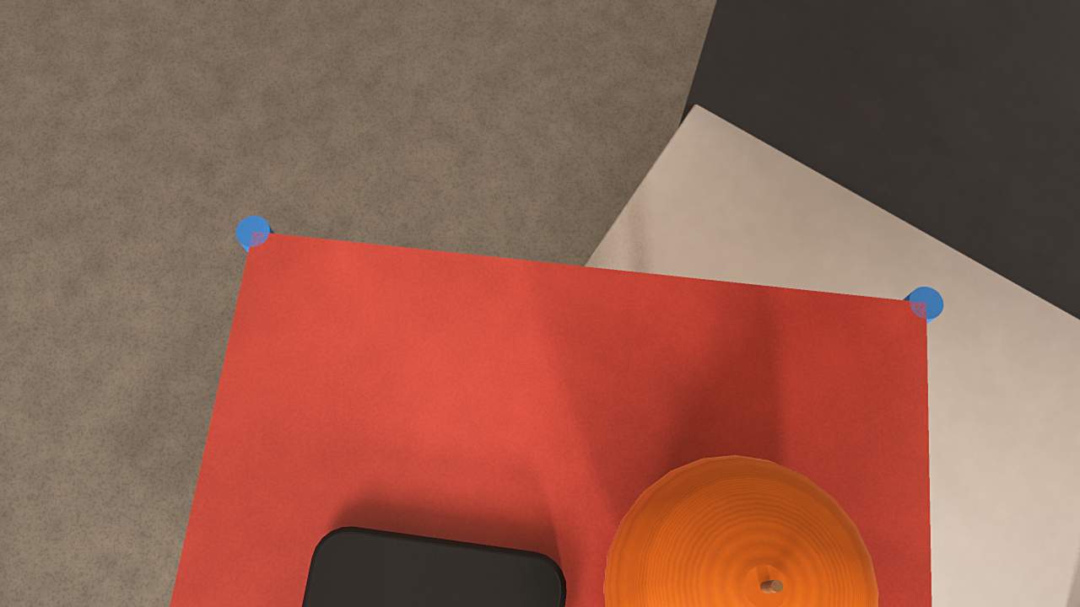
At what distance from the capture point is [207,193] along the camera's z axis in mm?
2013

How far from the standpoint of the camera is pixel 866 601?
214 mm

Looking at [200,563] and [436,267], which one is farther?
[436,267]

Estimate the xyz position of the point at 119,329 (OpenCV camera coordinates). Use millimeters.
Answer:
(-853, 52, 1918)

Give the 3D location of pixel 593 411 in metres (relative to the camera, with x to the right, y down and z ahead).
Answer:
(0.016, 0.032, 0.279)

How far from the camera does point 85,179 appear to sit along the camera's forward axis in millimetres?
2022

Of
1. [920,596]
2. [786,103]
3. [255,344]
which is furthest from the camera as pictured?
[786,103]

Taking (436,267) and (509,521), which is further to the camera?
(436,267)

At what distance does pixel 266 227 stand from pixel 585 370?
0.359ft

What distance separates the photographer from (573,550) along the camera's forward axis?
26.6 cm

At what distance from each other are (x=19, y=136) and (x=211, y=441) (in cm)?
209.5

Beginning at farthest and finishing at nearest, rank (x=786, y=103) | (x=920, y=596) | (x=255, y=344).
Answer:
(x=786, y=103) > (x=255, y=344) > (x=920, y=596)

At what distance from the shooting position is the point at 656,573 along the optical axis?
213mm

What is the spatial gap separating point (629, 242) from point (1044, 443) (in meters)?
0.450

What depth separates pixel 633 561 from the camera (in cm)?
22.0

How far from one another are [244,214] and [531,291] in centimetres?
182.7

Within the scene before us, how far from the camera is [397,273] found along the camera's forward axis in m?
0.292

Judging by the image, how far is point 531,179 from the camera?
202.8 centimetres

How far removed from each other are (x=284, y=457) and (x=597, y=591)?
0.097m

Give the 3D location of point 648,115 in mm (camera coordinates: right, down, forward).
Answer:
(238, -414, 2079)

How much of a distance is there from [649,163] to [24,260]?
1325 mm

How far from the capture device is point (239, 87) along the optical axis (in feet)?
6.869
